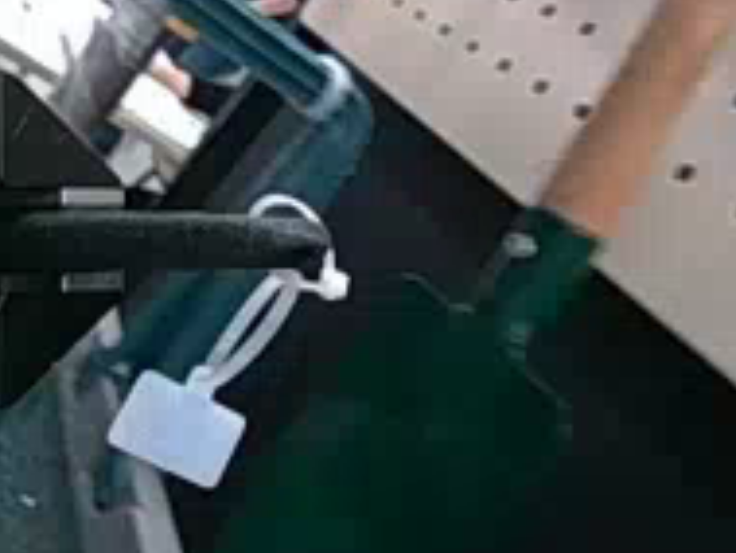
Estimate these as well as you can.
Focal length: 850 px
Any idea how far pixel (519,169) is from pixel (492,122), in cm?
3.3 centimetres
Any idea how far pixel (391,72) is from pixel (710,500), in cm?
26.2 centimetres
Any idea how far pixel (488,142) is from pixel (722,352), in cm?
14.6 centimetres
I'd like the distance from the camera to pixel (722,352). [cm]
22.3 centimetres
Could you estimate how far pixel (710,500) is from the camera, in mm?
234 millimetres
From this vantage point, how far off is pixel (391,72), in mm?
418 millimetres
